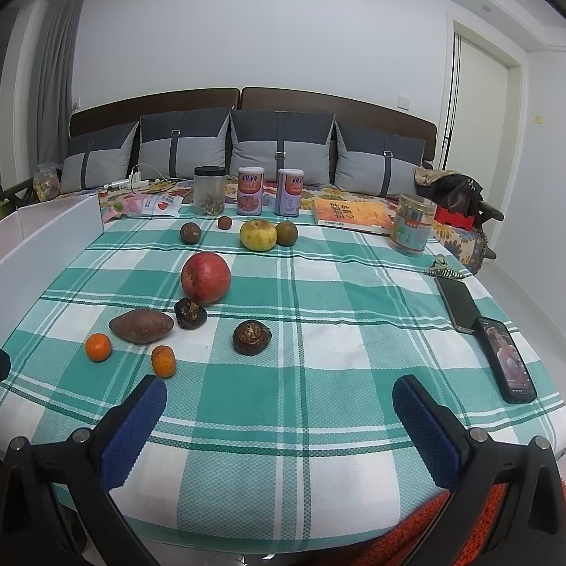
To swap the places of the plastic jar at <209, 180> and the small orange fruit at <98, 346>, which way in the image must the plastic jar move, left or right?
left
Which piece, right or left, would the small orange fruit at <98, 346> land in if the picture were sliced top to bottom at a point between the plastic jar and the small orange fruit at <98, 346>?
left
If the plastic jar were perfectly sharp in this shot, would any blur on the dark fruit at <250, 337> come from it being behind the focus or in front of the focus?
in front of the focus
